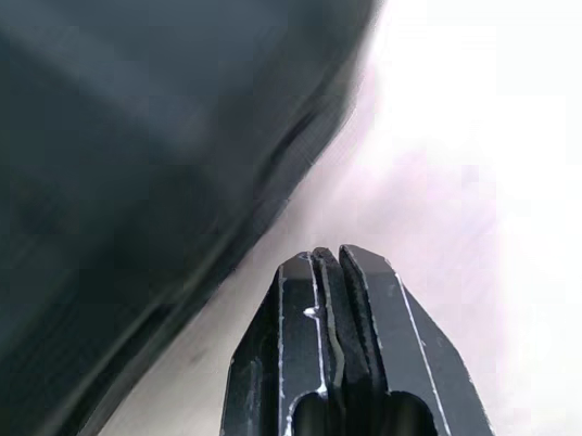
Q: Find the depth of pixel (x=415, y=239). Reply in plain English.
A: The camera sees pixel (x=415, y=239) at a depth of 13.1 centimeters.
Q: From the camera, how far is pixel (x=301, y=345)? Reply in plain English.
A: The photo places pixel (x=301, y=345) at a depth of 6.1 centimeters.
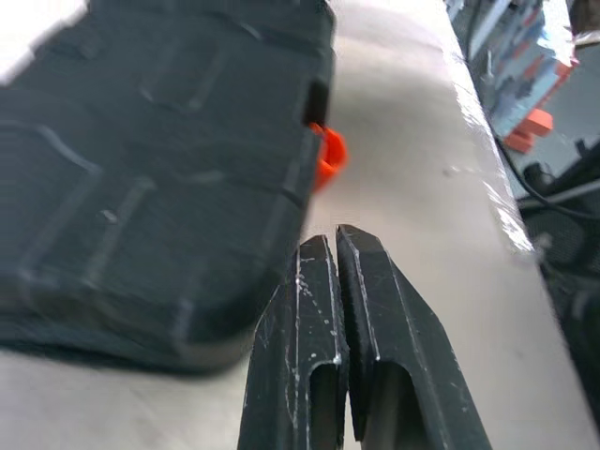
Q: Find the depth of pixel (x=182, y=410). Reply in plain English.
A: The camera sees pixel (x=182, y=410) at a depth of 13.9 centimeters.
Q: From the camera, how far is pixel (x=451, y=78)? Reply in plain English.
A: The photo places pixel (x=451, y=78) at a depth of 34.4 centimeters.
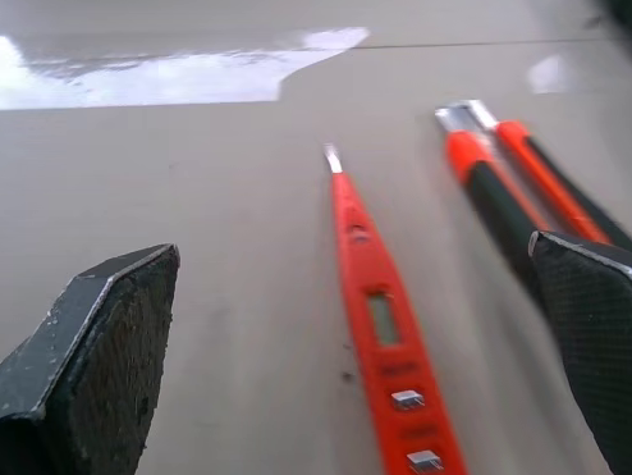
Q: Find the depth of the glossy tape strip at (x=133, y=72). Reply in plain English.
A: The camera sees the glossy tape strip at (x=133, y=72) at a depth of 20.9 centimeters.
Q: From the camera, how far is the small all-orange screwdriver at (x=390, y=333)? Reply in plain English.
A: The photo places the small all-orange screwdriver at (x=390, y=333) at a depth of 12.4 centimeters.
